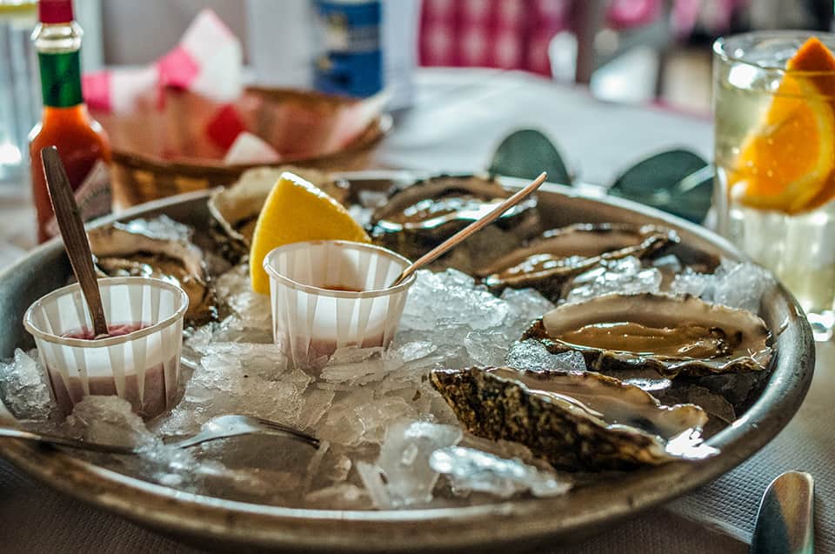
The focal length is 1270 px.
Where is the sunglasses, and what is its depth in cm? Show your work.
Position in the image: (637, 183)
Edges: (496, 151), (711, 191)
Apparent size = √((711 − 496)² + (191 − 151)²) = 219 px
Actual size ≈ 12.5 cm
Distance from the camera = focal length × actual size ÷ apparent size = 1270 × 12.5 ÷ 219 = 72.5 cm
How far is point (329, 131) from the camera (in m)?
0.804
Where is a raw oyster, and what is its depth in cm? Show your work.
Position in the image: (574, 417)
Edges: (433, 385), (715, 450)
Apparent size = √((715 − 433)² + (450 − 385)²) = 289 px
Actual size ≈ 11.1 cm
Distance from the camera = focal length × actual size ÷ apparent size = 1270 × 11.1 ÷ 289 = 48.8 cm
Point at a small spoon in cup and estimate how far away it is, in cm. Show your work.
Position in the image: (74, 236)
Edges: (48, 146), (103, 337)
Apparent size = √((103 − 48)² + (337 − 146)²) = 199 px
Actual size ≈ 8.3 cm
Distance from the camera = focal length × actual size ÷ apparent size = 1270 × 8.3 ÷ 199 = 53.0 cm
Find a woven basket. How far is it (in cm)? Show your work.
Position in the image: (214, 172)
Edges: (112, 185), (391, 123)
Apparent size = √((391 − 112)² + (185 − 123)²) = 286 px
Actual size ≈ 15.7 cm
Distance from the camera = focal length × actual size ÷ apparent size = 1270 × 15.7 ÷ 286 = 69.7 cm
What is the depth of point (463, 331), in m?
0.564
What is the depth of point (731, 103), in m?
0.643
